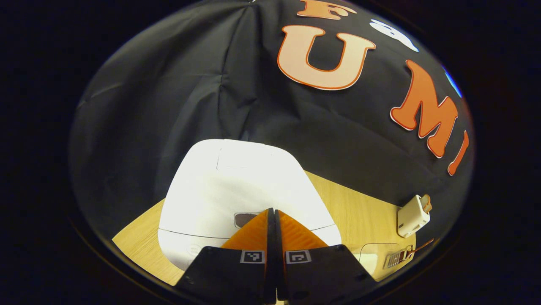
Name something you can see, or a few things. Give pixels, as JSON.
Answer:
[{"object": "toaster", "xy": [412, 216]}, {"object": "dark button", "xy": [244, 219]}]

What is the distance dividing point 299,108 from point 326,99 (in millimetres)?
99

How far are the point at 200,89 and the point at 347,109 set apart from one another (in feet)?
1.890

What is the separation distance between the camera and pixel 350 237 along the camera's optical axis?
0.993ft

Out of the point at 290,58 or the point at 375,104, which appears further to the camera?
the point at 290,58

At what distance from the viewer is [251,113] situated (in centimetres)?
58.4

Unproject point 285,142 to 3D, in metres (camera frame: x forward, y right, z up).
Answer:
(0.521, 0.058, 0.052)

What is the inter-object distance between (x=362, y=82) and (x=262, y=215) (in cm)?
45.8

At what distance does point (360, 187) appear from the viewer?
1.623 ft

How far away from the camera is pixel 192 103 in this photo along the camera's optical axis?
0.469m

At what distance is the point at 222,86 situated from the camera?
0.526 meters

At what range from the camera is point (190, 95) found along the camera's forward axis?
0.445m

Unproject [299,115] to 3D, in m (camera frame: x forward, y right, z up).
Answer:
(0.433, 0.101, 0.153)

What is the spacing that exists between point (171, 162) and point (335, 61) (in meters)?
0.782

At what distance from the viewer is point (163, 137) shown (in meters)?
0.432

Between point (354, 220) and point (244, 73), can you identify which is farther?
point (244, 73)

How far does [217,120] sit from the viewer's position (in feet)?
1.940

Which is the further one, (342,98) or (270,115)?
(270,115)
